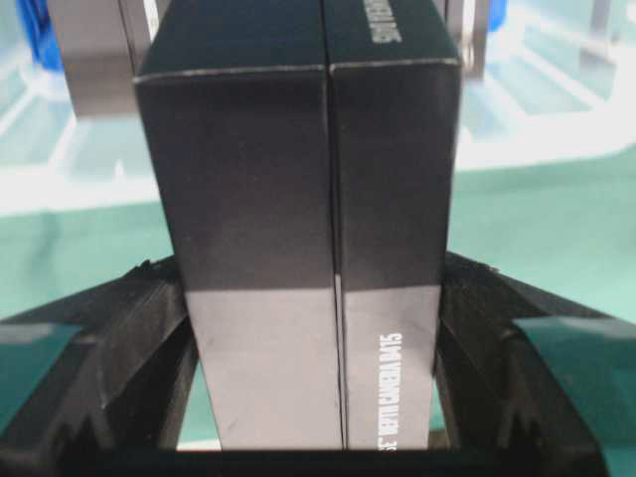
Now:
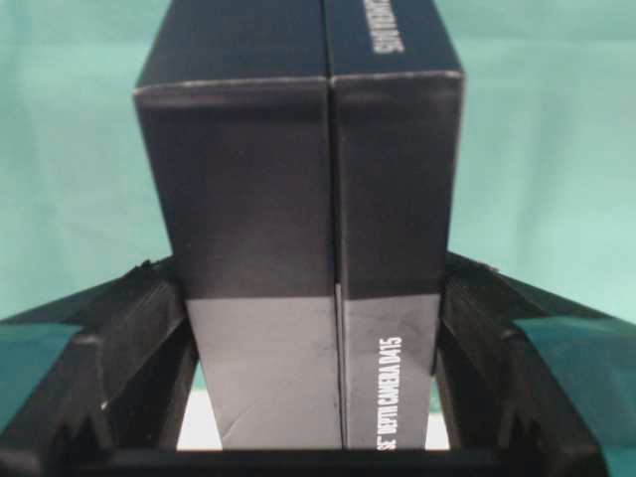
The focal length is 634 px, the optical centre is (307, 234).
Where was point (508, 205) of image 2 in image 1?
hidden
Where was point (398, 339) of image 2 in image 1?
moved
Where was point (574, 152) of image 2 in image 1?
hidden
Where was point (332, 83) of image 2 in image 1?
moved
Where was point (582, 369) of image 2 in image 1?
on the gripper
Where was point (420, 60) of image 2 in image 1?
moved
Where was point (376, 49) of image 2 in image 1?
moved
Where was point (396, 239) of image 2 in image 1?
moved
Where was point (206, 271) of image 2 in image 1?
moved
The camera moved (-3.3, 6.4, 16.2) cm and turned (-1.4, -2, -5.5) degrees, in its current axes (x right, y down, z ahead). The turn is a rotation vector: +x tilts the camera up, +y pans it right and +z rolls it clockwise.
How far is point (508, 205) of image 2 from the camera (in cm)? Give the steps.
In image 1: hidden, so can't triangulate
Estimated depth ≈ 35.3 cm
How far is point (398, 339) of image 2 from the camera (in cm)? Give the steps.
In image 1: it moved, so can't triangulate
Estimated depth ≈ 13.6 cm
